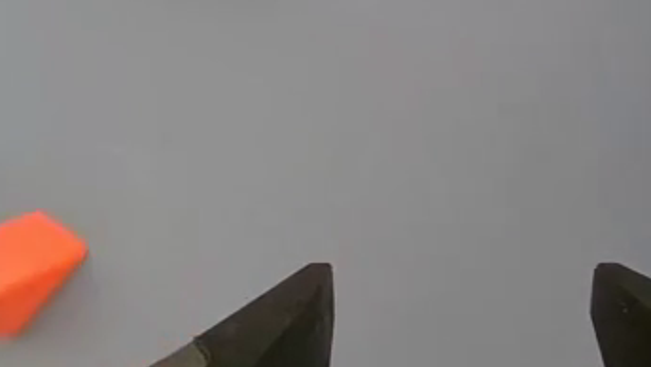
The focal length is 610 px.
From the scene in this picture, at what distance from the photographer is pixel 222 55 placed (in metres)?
0.283

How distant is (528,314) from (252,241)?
4.44 inches

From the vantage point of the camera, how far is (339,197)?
0.254m

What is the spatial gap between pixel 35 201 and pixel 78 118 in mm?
39

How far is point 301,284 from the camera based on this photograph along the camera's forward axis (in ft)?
0.317

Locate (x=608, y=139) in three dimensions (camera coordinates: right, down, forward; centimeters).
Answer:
(12.4, -2.0, 25.6)

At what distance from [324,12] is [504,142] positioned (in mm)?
104

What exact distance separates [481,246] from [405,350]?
5.1cm

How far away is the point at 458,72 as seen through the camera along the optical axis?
0.273 meters

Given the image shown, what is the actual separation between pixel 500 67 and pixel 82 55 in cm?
18.7

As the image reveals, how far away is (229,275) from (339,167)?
0.062 metres

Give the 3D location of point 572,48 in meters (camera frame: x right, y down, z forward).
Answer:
(0.115, -0.063, 0.274)

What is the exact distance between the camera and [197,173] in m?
0.262

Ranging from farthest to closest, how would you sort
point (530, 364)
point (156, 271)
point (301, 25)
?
point (301, 25) > point (156, 271) > point (530, 364)

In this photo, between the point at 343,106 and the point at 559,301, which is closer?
the point at 559,301

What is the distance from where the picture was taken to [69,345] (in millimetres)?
240

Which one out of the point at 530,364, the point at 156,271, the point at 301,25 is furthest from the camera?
the point at 301,25

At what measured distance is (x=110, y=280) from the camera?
0.248 metres

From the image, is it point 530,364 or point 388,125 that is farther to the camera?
point 388,125

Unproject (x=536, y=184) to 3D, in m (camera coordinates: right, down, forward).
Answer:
(0.090, 0.000, 0.250)

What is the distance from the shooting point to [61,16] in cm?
29.7

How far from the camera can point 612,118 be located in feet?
0.850

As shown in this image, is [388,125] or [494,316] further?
[388,125]
